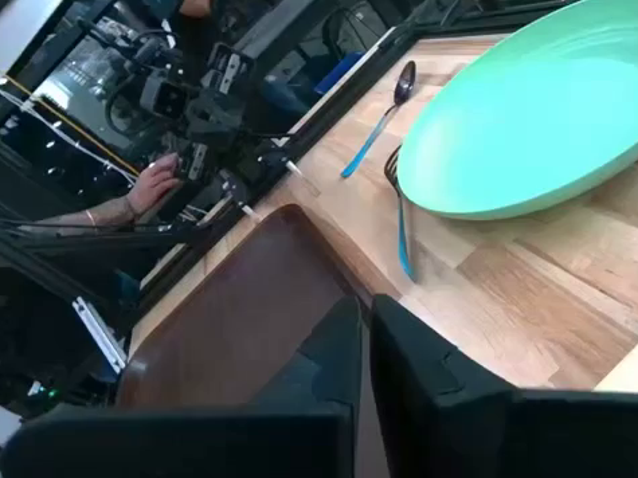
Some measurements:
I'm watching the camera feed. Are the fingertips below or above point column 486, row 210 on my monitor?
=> In the camera image, the fingertips are below point column 486, row 210.
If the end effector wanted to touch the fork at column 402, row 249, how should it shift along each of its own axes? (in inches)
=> Move the gripper 2.6 inches right, 3.8 inches down and 10.9 inches forward.
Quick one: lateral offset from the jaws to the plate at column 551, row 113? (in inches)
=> It's 7.7 inches right.
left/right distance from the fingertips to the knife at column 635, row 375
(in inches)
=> It's 5.6 inches right.
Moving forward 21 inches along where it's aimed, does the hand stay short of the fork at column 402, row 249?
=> no
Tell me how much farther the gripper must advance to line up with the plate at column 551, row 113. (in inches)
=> The plate at column 551, row 113: 12.0 inches.
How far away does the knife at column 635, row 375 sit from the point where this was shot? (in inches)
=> Estimated at 8.2 inches.
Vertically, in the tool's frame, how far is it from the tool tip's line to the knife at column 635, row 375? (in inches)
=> Target offset 3.2 inches down.
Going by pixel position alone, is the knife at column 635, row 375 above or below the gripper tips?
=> In the camera image, the knife at column 635, row 375 is below the gripper tips.
